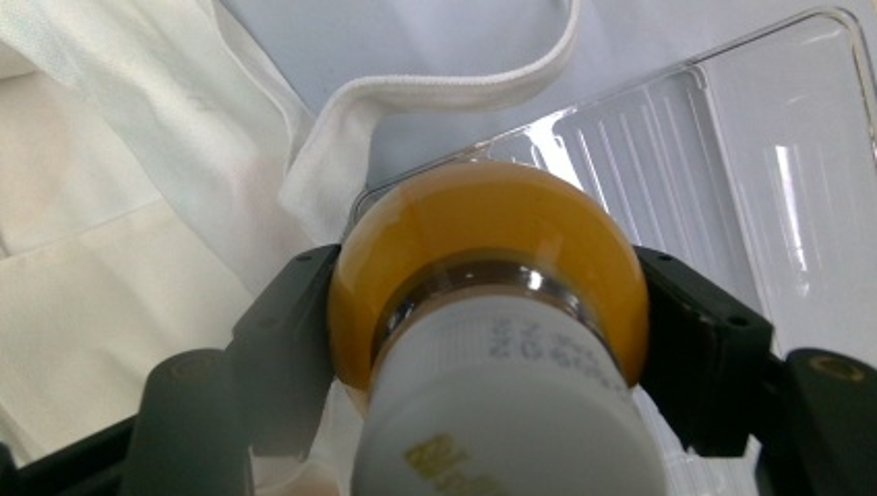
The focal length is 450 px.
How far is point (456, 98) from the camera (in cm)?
16.0
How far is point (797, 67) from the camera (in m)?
0.200
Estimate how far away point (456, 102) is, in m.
0.163
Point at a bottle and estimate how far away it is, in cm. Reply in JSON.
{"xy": [489, 306], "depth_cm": 6.3}
